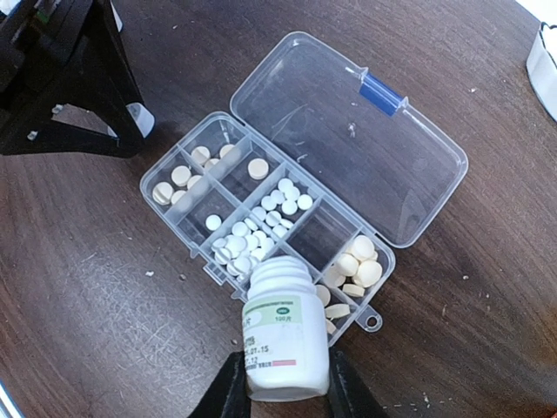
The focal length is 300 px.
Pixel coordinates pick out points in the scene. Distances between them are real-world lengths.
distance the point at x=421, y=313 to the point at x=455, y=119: 0.139 meters
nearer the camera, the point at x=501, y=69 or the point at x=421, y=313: the point at x=421, y=313
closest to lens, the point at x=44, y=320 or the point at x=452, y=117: the point at x=44, y=320
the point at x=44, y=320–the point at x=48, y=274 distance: 0.030 meters
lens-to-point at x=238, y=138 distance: 0.168 meters
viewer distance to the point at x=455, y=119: 0.184 meters
